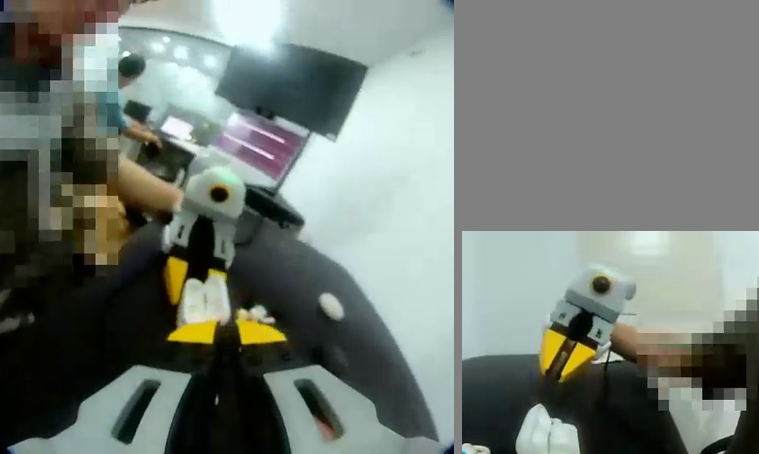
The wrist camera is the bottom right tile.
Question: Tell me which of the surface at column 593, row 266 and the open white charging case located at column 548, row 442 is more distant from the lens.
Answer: surface at column 593, row 266

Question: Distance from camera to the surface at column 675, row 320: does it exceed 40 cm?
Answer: yes

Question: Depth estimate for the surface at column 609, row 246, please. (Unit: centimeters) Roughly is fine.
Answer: 65

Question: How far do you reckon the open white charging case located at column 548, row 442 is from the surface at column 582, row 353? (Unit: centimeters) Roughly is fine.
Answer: 10

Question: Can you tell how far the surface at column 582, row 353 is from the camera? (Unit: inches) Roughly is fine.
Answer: 7

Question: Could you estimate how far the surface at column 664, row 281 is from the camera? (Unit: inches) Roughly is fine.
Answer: 26

